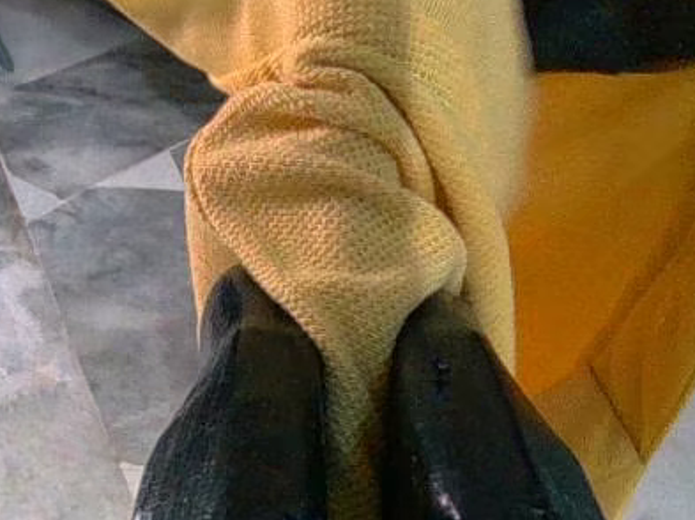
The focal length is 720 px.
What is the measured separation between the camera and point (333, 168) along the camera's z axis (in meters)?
0.079

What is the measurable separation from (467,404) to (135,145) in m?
1.142

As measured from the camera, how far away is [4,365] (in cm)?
84.5

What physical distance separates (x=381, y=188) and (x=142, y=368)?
2.760ft

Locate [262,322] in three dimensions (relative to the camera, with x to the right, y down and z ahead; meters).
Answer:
(-0.009, 0.006, 0.072)

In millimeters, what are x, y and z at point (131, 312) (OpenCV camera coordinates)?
(-286, 69, 919)

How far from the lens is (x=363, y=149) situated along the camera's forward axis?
0.272 ft

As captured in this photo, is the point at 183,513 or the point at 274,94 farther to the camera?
the point at 274,94

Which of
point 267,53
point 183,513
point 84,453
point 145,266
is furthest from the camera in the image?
point 145,266

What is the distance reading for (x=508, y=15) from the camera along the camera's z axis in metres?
0.113

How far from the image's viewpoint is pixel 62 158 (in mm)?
1093

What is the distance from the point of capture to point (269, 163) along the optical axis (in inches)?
3.25

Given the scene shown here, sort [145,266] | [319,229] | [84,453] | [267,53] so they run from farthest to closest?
[145,266]
[84,453]
[267,53]
[319,229]

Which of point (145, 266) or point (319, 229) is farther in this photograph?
point (145, 266)

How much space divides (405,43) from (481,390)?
4.7cm

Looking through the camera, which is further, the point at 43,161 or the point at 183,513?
the point at 43,161

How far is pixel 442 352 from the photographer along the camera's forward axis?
70mm

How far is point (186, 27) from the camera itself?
0.470ft

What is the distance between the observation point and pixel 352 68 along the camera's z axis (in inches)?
3.44

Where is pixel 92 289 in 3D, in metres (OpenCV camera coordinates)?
(-0.344, 0.039, 0.934)

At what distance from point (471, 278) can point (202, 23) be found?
0.083m
